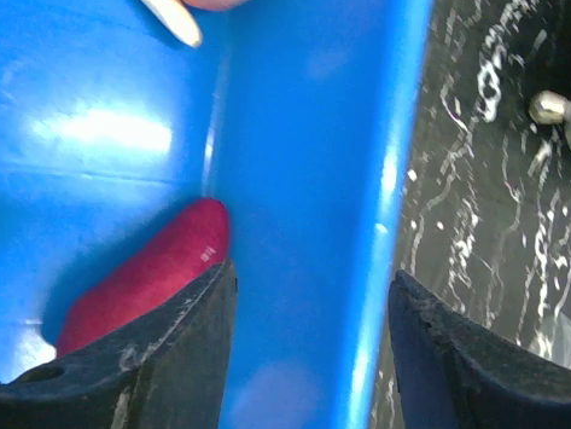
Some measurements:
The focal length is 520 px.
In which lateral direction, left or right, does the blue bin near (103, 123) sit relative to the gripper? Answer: Left.
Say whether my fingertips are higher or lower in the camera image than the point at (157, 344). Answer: Higher.
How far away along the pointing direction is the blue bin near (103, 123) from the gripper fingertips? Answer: 11.7 cm.
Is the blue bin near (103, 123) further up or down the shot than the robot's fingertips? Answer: Up.
